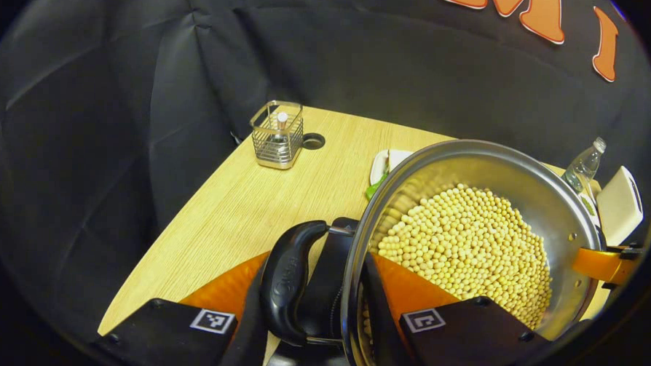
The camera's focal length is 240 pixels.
How far into the scene is the surface at x=345, y=206, counting from the camera?

36.8cm.

Depth of the surface at x=512, y=131 from the viewer?

43.1cm.

delta depth the surface at x=365, y=71 vs the surface at x=249, y=306?

41.9cm.

What's the straight distance from the surface at x=348, y=62 over to the surface at x=249, y=306?

58.4cm.

need distance the surface at x=345, y=206 to the surface at x=234, y=196

18.4cm.

Give the depth of the surface at x=497, y=235 relative to the camera.

17.7cm.

How far back from the lens is the surface at x=234, y=196?

36.3cm.

Compute the depth of the surface at x=348, y=62 in camera coordinates.

49.9cm.

